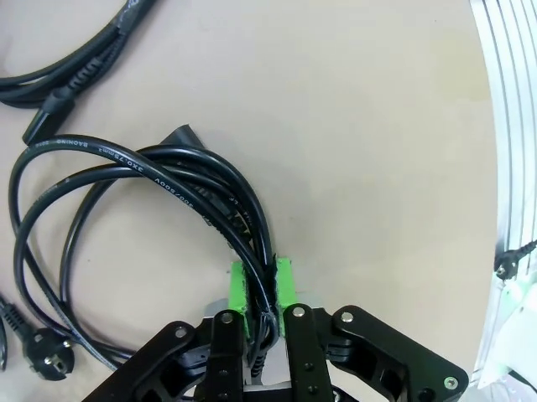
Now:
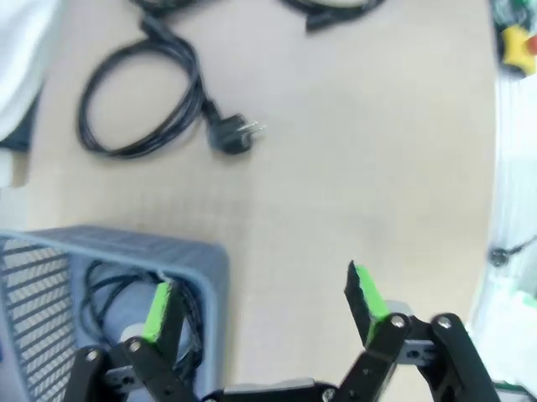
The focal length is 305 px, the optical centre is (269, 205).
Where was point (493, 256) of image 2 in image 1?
[500, 268]
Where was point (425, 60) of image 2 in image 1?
[310, 73]
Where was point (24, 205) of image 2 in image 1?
out of view
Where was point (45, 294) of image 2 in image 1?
out of view
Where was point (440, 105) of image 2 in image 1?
[369, 170]
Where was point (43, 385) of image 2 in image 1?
out of view
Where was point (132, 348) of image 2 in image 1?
on the gripper
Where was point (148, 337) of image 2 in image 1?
on the gripper
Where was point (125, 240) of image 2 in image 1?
out of view
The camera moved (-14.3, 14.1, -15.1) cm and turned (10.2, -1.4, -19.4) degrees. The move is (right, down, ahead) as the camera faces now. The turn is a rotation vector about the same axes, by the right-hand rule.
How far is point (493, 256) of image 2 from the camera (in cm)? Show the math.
Match in image 1: (500, 268)
Lens distortion: too large to triangulate
Estimated depth ≈ 43.5 cm
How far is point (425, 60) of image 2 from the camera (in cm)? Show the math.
Match in image 1: (310, 73)
Lens distortion: too large to triangulate
Estimated depth ≈ 29.4 cm
